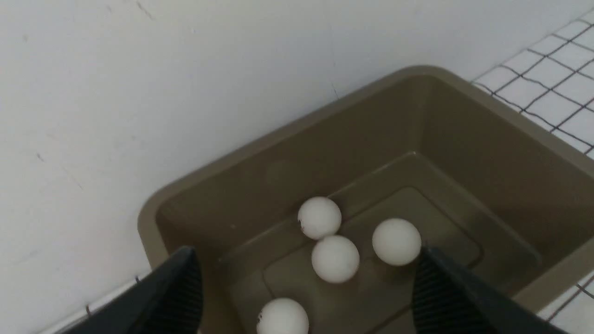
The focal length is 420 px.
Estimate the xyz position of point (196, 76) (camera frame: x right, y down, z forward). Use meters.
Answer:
(-0.069, -0.066, 0.286)

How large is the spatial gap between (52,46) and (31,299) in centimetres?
21.6

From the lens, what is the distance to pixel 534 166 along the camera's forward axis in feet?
1.120

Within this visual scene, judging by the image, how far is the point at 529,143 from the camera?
34.0 cm

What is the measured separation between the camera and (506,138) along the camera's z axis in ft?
1.172

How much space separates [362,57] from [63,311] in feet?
1.106

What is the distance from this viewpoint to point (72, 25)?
0.747 feet

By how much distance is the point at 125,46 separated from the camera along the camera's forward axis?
0.249 m

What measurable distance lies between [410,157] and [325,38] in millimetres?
185

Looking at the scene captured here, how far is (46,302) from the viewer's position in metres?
0.346

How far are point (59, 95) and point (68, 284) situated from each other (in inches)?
6.94

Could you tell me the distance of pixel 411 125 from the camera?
0.421 m

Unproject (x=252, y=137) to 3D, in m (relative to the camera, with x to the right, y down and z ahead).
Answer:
(-0.039, -0.029, 0.347)

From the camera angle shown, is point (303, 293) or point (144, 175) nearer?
point (144, 175)

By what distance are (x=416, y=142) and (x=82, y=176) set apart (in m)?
0.313

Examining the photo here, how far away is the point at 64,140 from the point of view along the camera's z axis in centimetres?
26.5

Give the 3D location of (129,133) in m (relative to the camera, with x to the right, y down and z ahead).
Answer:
(-0.115, -0.027, 0.286)

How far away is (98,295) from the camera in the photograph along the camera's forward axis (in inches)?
14.71

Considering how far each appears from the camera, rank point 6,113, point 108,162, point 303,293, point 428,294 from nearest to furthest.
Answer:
1. point 428,294
2. point 6,113
3. point 108,162
4. point 303,293

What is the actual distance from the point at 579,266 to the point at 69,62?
32.8 cm

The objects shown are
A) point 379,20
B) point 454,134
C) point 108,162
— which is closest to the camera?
point 108,162

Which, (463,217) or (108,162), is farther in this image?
(463,217)
